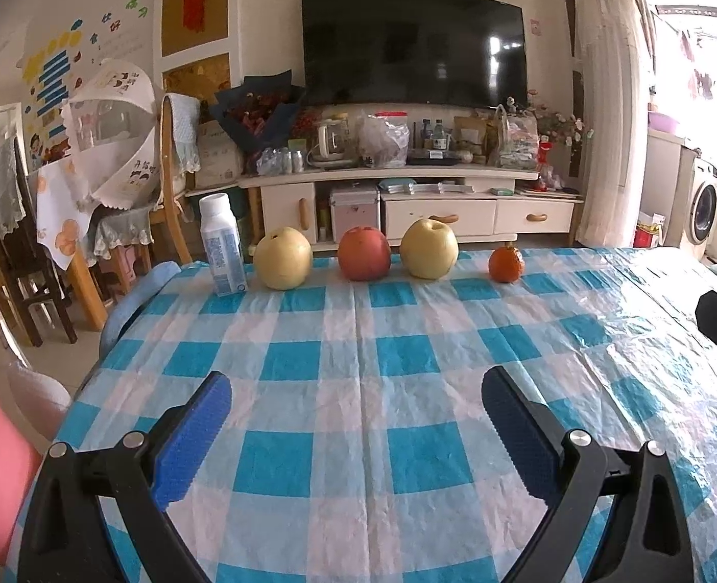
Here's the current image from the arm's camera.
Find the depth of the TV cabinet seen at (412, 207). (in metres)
approx. 1.370 m
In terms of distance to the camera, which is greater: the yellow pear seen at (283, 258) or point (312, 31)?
point (312, 31)
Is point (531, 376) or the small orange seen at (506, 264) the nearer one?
point (531, 376)
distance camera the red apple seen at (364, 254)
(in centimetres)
approx. 40.1 cm
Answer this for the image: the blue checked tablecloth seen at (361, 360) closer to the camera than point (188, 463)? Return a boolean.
false
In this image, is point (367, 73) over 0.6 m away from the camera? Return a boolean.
true
